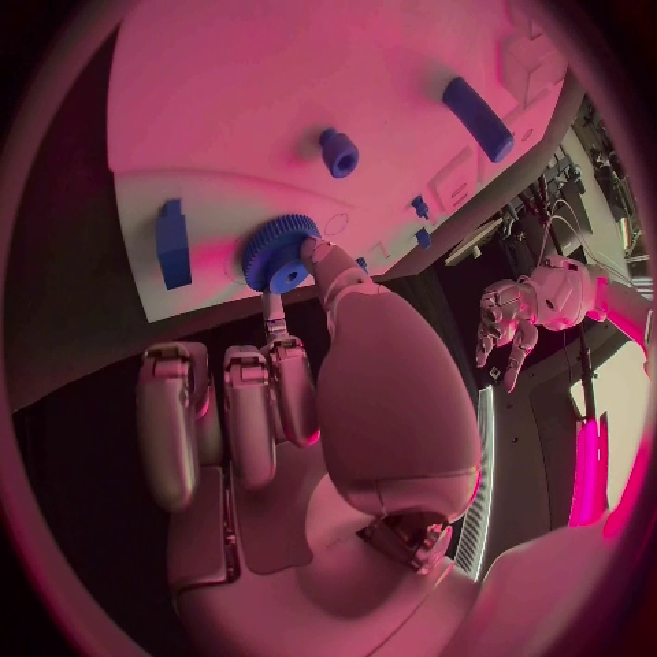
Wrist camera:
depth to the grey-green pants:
not in the image
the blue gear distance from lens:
11 centimeters
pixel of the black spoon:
no black spoon in this image
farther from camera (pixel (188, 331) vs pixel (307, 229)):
pixel (188, 331)
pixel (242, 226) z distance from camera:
9 centimeters
